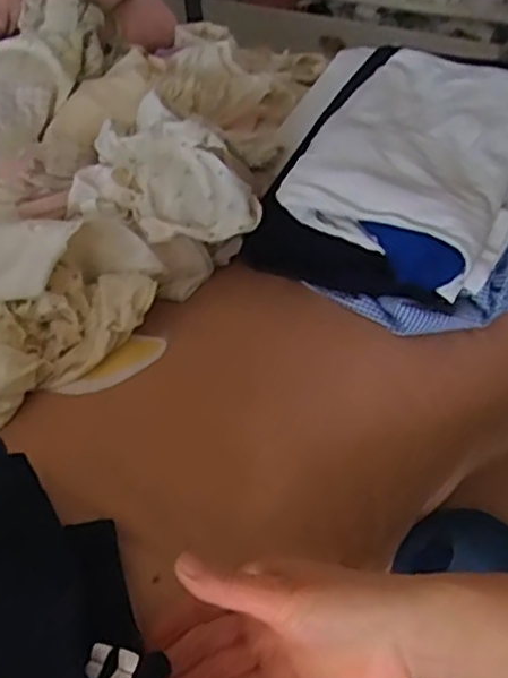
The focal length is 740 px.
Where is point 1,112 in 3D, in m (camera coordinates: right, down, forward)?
(-0.269, -0.241, 0.775)

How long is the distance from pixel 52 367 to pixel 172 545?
0.564 ft

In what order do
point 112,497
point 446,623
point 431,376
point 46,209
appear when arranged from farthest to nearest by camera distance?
point 46,209 → point 431,376 → point 112,497 → point 446,623

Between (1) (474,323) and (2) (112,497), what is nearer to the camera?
(2) (112,497)

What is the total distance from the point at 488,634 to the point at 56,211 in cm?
45.0

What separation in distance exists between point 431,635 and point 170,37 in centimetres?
85.4

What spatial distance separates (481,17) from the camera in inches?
58.49

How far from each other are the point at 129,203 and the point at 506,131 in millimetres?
324

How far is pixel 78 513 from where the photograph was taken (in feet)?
1.587

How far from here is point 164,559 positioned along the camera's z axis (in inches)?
18.13

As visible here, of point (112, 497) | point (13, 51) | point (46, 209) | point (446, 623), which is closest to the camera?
point (446, 623)

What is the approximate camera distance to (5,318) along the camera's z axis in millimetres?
563

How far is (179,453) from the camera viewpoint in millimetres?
511

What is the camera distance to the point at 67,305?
1.848 ft

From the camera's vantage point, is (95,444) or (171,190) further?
(171,190)

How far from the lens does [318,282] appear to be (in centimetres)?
61.2

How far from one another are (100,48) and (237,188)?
38.7cm

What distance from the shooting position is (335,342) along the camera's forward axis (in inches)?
22.17

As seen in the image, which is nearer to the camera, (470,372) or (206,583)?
(206,583)

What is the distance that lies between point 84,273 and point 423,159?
11.57 inches

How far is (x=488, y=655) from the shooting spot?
0.370 meters

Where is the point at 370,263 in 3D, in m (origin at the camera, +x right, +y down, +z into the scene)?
(0.092, -0.060, 0.580)

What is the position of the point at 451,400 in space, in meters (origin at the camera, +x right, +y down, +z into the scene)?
(0.149, 0.046, 0.558)
